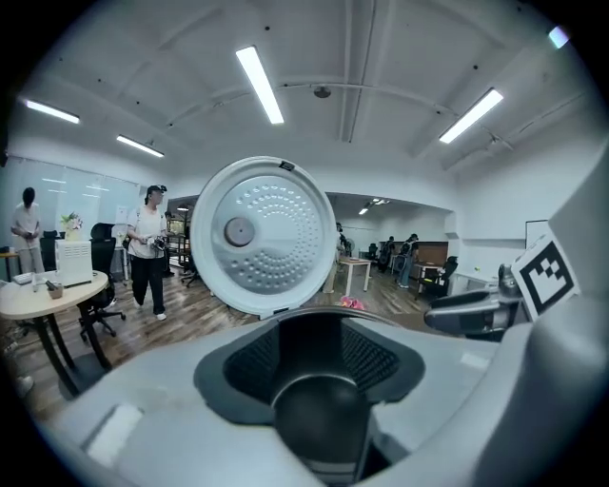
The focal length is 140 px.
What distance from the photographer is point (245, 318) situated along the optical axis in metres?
1.709

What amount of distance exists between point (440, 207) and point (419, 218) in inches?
69.10

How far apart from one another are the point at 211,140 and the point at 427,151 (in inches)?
210.15

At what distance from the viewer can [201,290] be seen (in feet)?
7.430

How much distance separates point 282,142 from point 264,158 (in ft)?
11.582

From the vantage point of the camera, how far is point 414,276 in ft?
12.423

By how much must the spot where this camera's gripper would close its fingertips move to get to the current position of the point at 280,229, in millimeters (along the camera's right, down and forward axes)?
(-60, -87, 133)

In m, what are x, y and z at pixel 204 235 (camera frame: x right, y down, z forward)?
(-0.138, -0.018, 0.162)

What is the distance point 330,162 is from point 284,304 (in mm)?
3228

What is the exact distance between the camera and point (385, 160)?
8.548ft

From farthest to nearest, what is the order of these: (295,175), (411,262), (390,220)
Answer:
(390,220)
(411,262)
(295,175)

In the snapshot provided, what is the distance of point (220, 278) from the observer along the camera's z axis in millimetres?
176

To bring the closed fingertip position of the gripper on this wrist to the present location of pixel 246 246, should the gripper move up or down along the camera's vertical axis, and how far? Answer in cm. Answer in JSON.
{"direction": "up", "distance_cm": 5.7}

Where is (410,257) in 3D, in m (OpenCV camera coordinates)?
(2.801, 0.220, 3.543)

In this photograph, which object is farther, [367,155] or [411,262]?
[411,262]

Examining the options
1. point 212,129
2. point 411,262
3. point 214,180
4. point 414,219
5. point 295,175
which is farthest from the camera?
point 414,219

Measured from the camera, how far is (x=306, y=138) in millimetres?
2742

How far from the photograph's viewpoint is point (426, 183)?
8.207 ft

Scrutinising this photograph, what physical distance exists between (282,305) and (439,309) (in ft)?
0.767

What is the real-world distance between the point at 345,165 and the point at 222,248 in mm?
3216

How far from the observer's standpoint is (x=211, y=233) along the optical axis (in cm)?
17.2

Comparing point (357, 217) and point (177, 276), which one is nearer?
point (177, 276)

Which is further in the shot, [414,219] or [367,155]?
[414,219]

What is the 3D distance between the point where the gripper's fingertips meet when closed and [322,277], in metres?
0.184

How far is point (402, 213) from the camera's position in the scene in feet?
16.374

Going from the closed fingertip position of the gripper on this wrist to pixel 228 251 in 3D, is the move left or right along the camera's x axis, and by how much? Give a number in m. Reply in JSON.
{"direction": "left", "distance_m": 0.125}

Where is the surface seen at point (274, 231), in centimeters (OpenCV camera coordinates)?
(-6.0, -3.0, 23.6)
